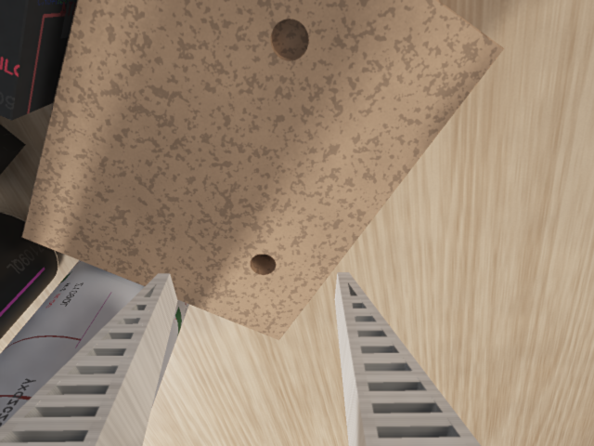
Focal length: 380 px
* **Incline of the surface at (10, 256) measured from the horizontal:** 90°
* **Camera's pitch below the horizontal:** 59°
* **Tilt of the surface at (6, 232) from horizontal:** 90°
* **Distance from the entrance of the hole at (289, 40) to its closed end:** 0.6 centimetres
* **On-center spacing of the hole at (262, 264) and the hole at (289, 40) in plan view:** 9.5 centimetres
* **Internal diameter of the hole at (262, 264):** 1.2 centimetres
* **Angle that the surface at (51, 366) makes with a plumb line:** 0°
